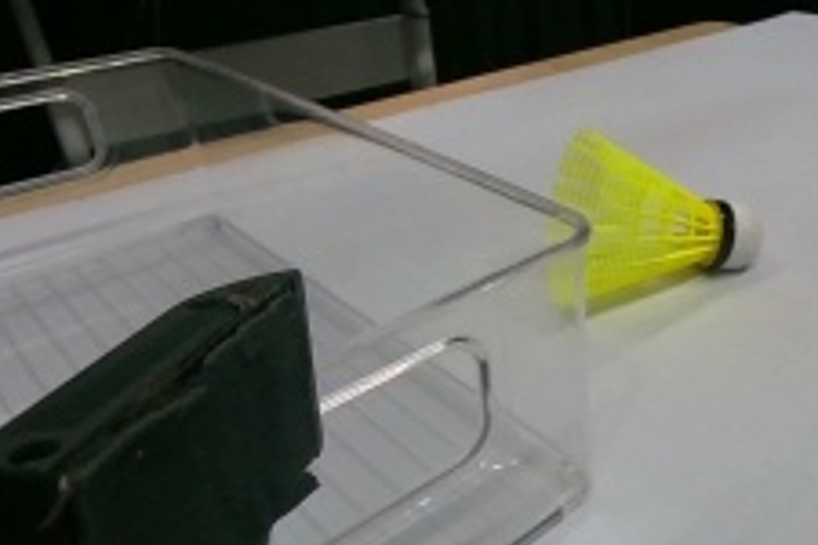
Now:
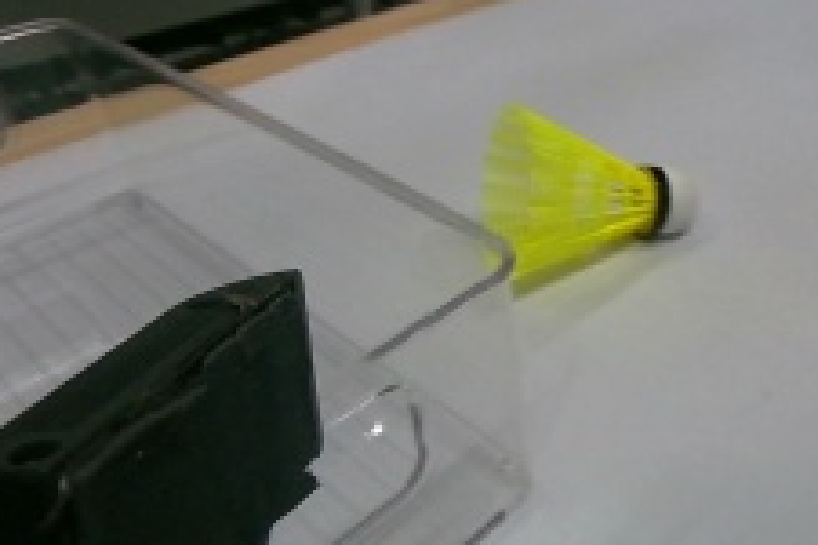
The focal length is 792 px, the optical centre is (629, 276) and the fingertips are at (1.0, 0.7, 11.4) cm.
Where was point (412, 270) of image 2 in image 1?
[482, 263]
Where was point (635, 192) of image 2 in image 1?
[701, 221]
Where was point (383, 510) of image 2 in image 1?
[432, 501]
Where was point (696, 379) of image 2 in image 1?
[760, 400]
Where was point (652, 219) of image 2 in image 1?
[716, 251]
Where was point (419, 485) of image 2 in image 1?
[472, 479]
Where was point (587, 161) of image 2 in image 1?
[655, 188]
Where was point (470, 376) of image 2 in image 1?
[534, 383]
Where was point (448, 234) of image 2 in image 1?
[524, 214]
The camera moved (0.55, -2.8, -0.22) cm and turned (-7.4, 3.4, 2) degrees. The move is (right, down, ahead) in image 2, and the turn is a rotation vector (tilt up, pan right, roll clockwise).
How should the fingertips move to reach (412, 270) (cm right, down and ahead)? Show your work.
Same point in image 1: (482, 263)
Lens distortion: small
Without the rotation = (482, 263) rotated by (7.4, -3.4, -2) degrees = (429, 165)
Parallax in y = 165 - 270 = -105 px
Pixels from centre = 165 - 276 = -111 px
Depth = (focal length · move down - pixels from centre · move ahead) / parallax = (792 · (-2.8) - (-111) · (-0.22)) / (-105) = (-2217.6 - 24.42) / (-105) = -2242.02 / (-105) = 21.4 cm
Right of the camera = (x - centre x) · depth / focal length = (412 - 629) · 21.4 / 792 = -5.9 cm
Down from the camera = (y - centre y) · depth / focal length = (270 - 276) · 21.4 / 792 = -0.2 cm
From the fingertips = (right, down, depth) - fingertips = (-5.9, -0.2, 21.4) - (1.0, 0.7, 11.4) = (-6.9, -0.9, 10.0) cm
If I closed now, would that point be between the fingertips? no
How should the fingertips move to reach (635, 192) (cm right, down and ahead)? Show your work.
Same point in image 1: (701, 221)
Lens distortion: small
Without the rotation = (701, 221) rotated by (7.4, -3.4, -2) degrees = (651, 115)
Parallax in y = 115 - 192 = -77 px
Pixels from centre = 115 - 276 = -161 px
Depth = (focal length · move down - pixels from centre · move ahead) / parallax = (792 · (-2.8) - (-161) · (-0.22)) / (-77) = (-2217.6 - 35.42) / (-77) = -2253.02 / (-77) = 29.3 cm
Right of the camera = (x - centre x) · depth / focal length = (635 - 629) · 29.3 / 792 = 0.2 cm
Down from the camera = (y - centre y) · depth / focal length = (192 - 276) · 29.3 / 792 = -3.1 cm
From the fingertips = (right, down, depth) - fingertips = (0.2, -3.1, 29.3) - (1.0, 0.7, 11.4) = (-0.8, -3.8, 17.9) cm
If I closed now, would that point be between the fingertips? no
